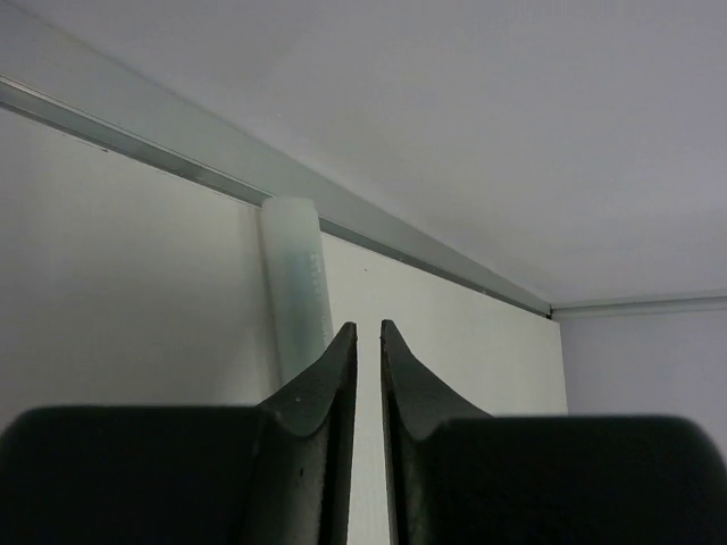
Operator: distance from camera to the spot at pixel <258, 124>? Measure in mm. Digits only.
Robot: 173
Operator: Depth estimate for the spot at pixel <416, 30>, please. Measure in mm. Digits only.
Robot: 126
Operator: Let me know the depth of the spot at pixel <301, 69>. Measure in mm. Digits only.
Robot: 142
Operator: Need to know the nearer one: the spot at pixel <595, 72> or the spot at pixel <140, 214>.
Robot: spot at pixel <140, 214>
